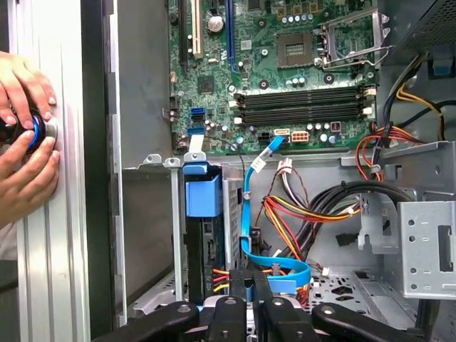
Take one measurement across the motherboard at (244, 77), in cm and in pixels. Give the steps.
Real size ≈ 24.4 cm
Edges: (170, 77), (375, 77)
Apparent size = 375 - 170 = 205 px
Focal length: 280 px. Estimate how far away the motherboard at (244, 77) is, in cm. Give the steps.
Distance from the camera = focal length × real size / apparent size = 280 × 24.4 / 205 = 33.3 cm
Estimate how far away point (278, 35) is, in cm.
33.5
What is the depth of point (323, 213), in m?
0.292
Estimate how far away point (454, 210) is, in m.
0.170
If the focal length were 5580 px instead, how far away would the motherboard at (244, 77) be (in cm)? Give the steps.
Distance from the camera = focal length × real size / apparent size = 5580 × 24.4 / 205 = 664.2 cm
